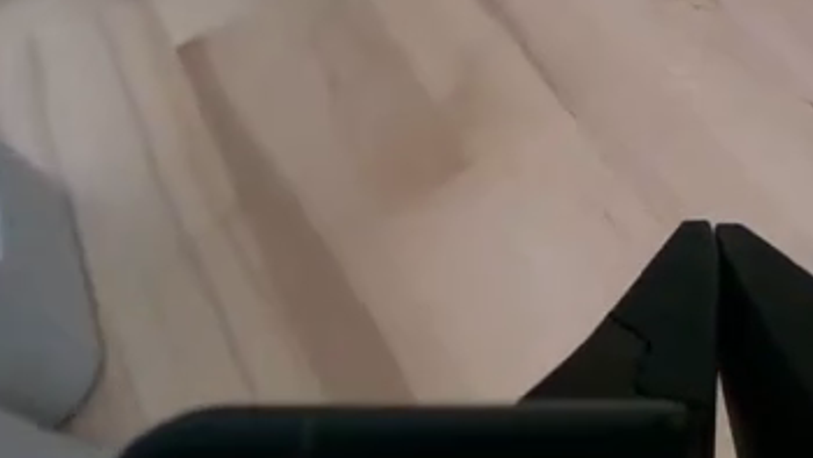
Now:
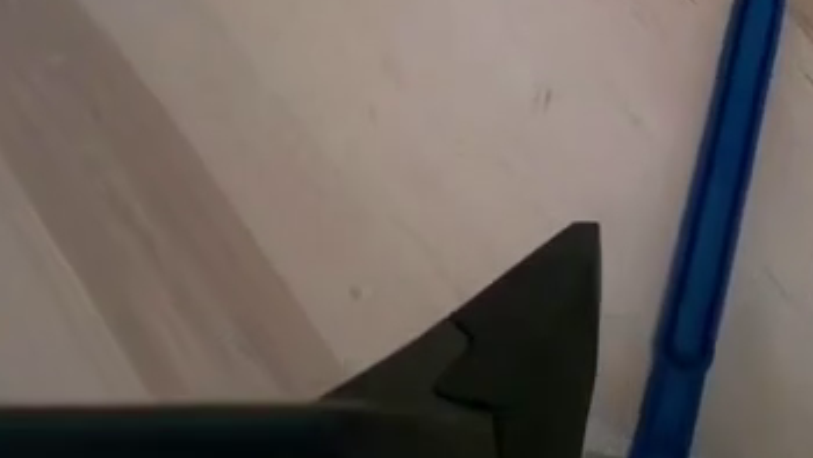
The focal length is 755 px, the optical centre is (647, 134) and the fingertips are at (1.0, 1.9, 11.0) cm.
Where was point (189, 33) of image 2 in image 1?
[406, 312]
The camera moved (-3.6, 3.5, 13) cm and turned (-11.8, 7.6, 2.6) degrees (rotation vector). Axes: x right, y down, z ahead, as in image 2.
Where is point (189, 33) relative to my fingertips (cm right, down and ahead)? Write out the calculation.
Match in image 1: (406, 312)
Lens distortion: small
With the camera's turn undone = (406, 312) rotated by (11.8, -7.6, -2.6) degrees = (304, 171)
Parallax in y = 171 − 33 = 138 px
Pixels from centre = 171 − 134 = 37 px
Depth = (focal length × move down − pixels from centre × move ahead) ÷ parallax = (755 × 3.5 − 37 × 13) ÷ 138 = (2642.5 − 481) ÷ 138 = 2161.5 ÷ 138 = 15.7 cm
Right of the camera = (x − centre x) × depth ÷ focal length = (189 − 647) × 15.7 ÷ 755 = -9.5 cm
Down from the camera = (y − centre y) × depth ÷ focal length = (33 − 134) × 15.7 ÷ 755 = -2.1 cm
From the fingertips = (right, down, depth) − fingertips = (-9.5, -2.1, 15.7) − (1.0, 1.9, 11.0) = (-10.5, -4.0, 4.7) cm
If I closed now, would that point be between the fingertips? no
